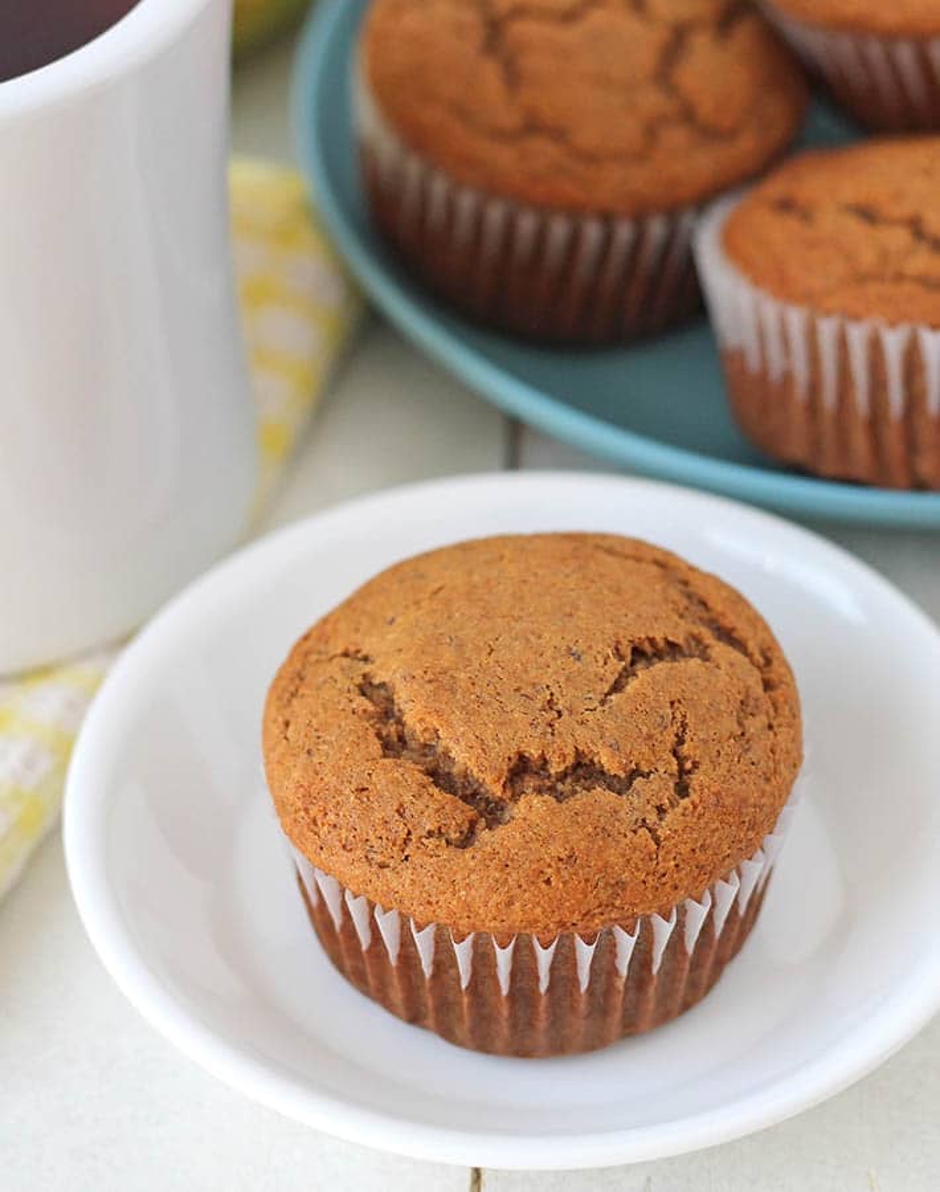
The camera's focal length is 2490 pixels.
Q1. Next, the distance between the muffin at (534,784) and the white paper liner at (515,948).
A: 45 mm B: 21 mm
A1. B

Q2. What's the z-distance of the muffin at (534,784) from the camera?
A: 630 mm B: 84 mm C: 164 mm D: 322 mm
A2. D

Q3. The point at (844,302) or the fluted paper cupcake liner at (538,970), farther from camera?
A: the point at (844,302) B: the fluted paper cupcake liner at (538,970)
A3. A

Q4. Need depth of the white paper liner at (515,948) from the camera.
A: 707 mm B: 1552 mm C: 147 mm D: 322 mm
A4. D

Q5. Depth estimate for the point at (614,1004), please.
A: 44 mm B: 169 mm C: 86 mm D: 330 mm
A5. D

Q6. What's the distance between the fluted paper cupcake liner at (538,970) and the point at (687,980)?
A: 44 mm B: 24 mm C: 82 mm D: 151 mm
A6. B

